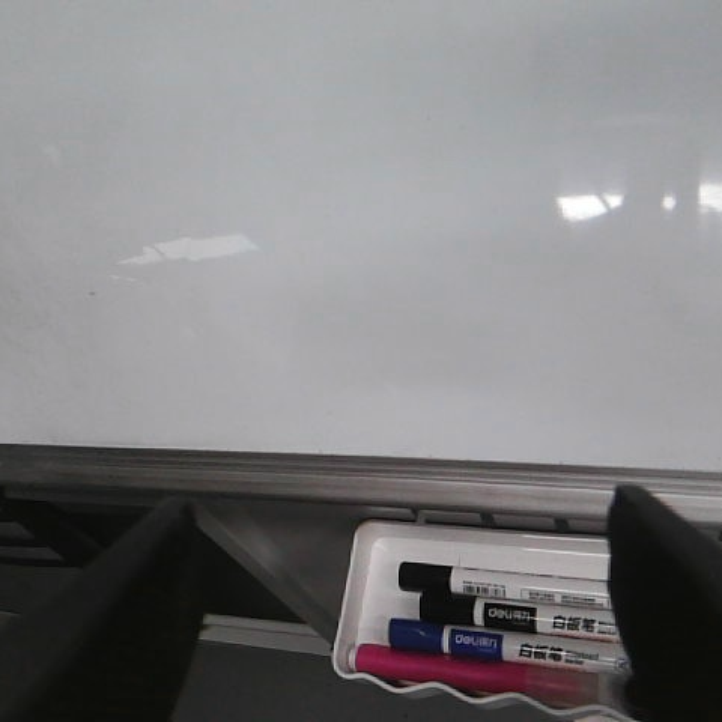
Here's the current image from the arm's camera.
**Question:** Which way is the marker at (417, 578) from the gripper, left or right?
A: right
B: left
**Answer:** A: right

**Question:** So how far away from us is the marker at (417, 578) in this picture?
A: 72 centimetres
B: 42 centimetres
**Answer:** B: 42 centimetres

